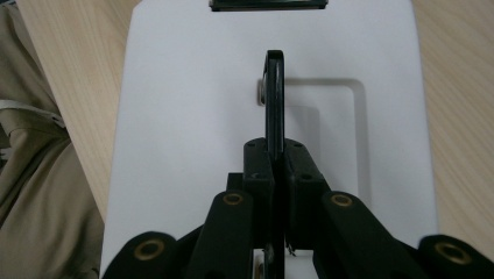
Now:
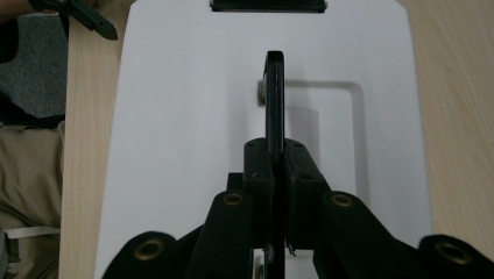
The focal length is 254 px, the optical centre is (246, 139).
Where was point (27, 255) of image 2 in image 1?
[14, 127]
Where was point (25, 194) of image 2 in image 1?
out of view
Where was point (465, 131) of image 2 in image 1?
out of view
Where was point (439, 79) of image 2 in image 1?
out of view
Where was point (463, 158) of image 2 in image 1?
out of view
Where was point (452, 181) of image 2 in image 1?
out of view
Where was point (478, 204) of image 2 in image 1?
out of view
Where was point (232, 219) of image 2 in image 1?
on the gripper
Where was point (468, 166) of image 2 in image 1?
out of view
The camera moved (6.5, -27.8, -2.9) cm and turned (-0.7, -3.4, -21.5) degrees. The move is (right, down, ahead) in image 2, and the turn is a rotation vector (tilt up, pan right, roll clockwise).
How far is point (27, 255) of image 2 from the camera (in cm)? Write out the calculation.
Match in image 1: (14, 127)
Lens distortion: small
Without the rotation = (14, 127) rotated by (0.7, 3.4, 21.5) degrees = (59, 47)
Parallax in y = 47 - 255 = -208 px
Pixels from centre = 47 - 139 = -92 px
Depth = (focal length * move down - pixels from centre * move ahead) / parallax = (254 * (-27.8) - (-92) * (-2.9)) / (-208) = (-7061.2 - 266.8) / (-208) = -7328 / (-208) = 35.2 cm
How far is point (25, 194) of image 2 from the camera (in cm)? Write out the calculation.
Match in image 1: out of view, so can't triangulate
Depth by eye ≈ 35.7 cm
